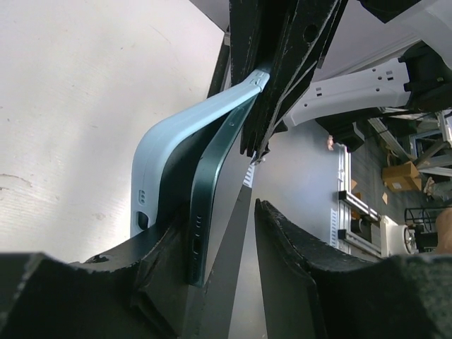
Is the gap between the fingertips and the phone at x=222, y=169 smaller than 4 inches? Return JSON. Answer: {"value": true}
